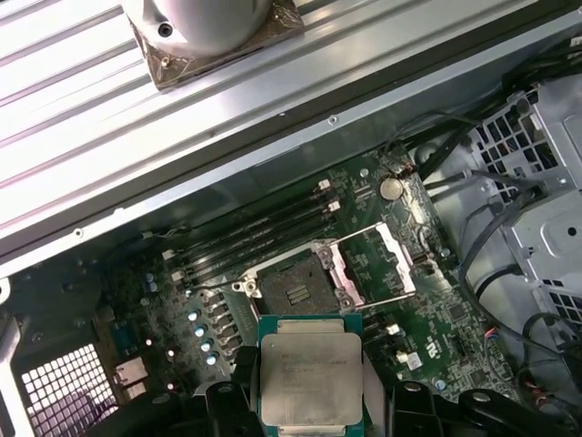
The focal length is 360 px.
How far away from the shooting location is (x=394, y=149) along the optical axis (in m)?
0.327

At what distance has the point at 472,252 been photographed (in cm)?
27.7

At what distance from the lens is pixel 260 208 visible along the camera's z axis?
0.325m

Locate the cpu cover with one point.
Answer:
(396, 248)

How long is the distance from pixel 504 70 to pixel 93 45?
1.246 ft

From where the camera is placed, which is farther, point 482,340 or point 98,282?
point 482,340

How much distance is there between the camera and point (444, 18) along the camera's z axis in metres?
0.348

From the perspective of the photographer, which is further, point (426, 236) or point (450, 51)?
point (426, 236)

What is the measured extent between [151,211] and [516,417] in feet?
0.539

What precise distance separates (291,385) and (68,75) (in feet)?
1.246

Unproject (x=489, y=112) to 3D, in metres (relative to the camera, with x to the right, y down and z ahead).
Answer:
(0.169, -0.093, 0.301)

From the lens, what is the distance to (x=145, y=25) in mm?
327

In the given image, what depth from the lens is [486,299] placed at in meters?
0.329

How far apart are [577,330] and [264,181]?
0.290 m

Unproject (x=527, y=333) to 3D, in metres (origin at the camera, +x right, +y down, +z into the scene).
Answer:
(0.201, 0.093, 0.300)

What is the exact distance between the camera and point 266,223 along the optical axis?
1.061 ft

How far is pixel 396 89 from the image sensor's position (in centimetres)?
18.0
